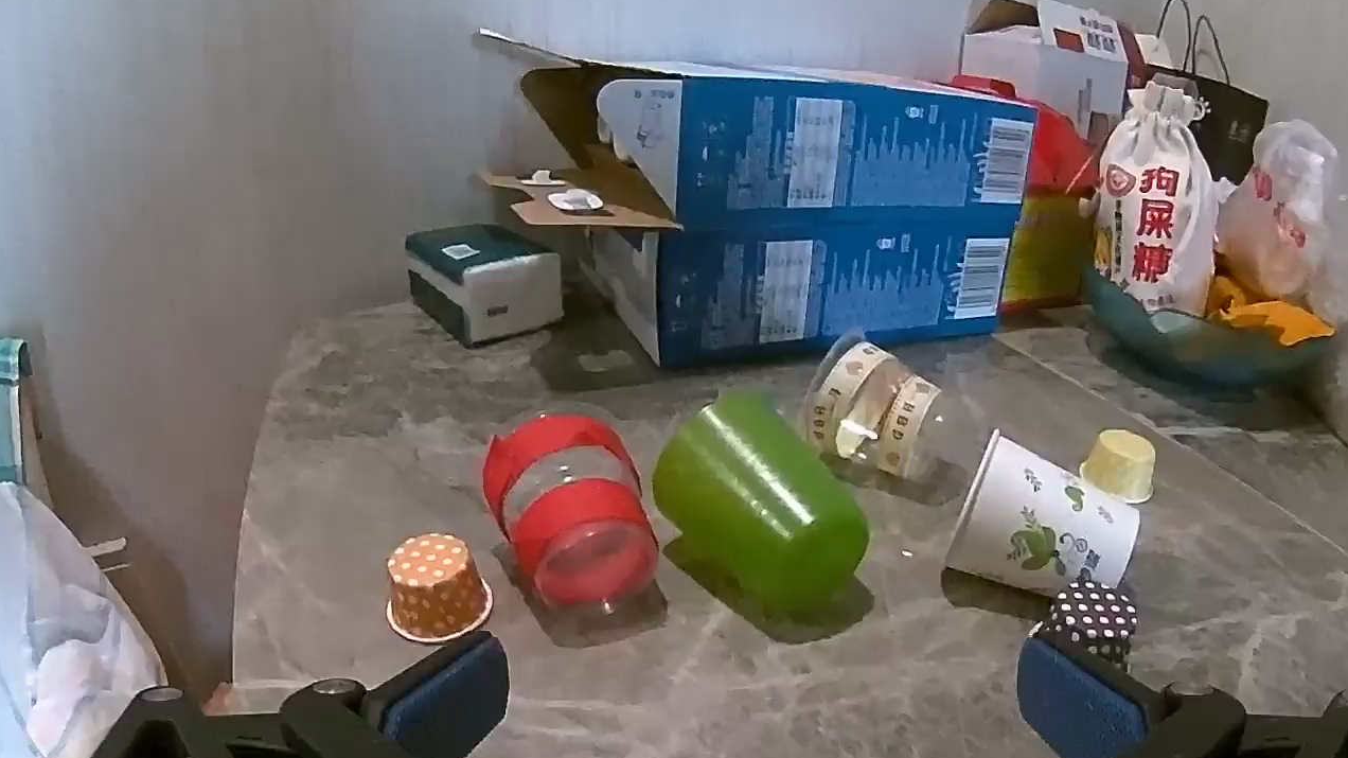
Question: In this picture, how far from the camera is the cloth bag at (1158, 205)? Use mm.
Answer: 548

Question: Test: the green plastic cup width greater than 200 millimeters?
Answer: nope

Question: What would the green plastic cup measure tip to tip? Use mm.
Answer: 100

